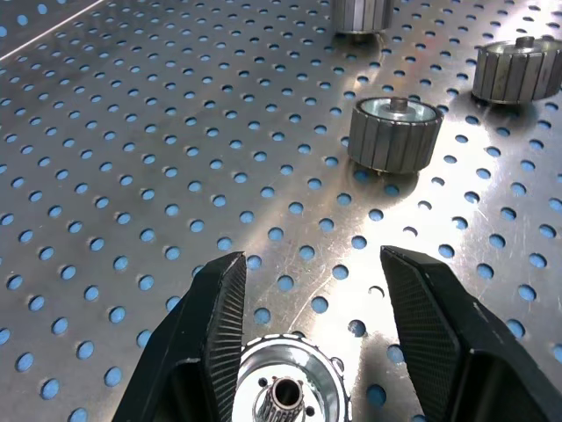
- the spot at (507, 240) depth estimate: 13.6 cm.
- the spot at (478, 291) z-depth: 12.5 cm.
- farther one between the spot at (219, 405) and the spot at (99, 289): The spot at (99, 289).
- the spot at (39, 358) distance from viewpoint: 12.0 cm.
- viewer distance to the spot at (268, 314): 12.5 cm.
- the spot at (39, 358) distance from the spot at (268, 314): 8.1 cm.
